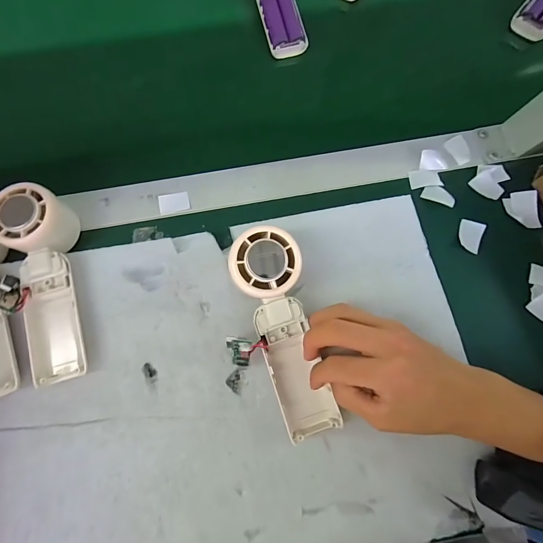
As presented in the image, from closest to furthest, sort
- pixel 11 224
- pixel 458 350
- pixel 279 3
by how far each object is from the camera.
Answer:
pixel 11 224, pixel 458 350, pixel 279 3

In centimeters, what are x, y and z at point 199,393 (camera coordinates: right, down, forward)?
(-6.3, 10.0, 28.9)

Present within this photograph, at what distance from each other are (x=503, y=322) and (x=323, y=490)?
8.29 inches

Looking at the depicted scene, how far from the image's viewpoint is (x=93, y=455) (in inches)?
10.57

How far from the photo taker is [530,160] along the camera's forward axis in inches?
13.68

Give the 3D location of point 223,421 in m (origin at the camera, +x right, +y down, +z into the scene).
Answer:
(-0.042, 0.121, 0.287)

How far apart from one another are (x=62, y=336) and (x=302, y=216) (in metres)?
0.24

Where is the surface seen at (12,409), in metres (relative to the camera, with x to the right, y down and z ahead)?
(-0.213, 0.111, 0.266)

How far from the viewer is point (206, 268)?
1.004 feet

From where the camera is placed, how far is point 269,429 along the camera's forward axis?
290 mm

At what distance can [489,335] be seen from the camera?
0.32 m

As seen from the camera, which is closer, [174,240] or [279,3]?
[174,240]

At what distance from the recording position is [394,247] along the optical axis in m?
0.33

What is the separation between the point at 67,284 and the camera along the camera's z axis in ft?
0.91

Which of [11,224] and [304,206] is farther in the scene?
[304,206]

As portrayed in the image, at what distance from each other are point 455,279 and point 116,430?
1.047 feet

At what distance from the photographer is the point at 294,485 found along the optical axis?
0.931 ft

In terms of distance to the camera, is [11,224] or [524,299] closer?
[11,224]

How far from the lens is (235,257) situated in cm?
25.6

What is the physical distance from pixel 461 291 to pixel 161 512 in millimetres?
308

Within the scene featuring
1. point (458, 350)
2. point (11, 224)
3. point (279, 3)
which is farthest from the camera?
point (279, 3)

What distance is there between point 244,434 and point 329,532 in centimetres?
9.1

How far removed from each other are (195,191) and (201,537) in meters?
0.29
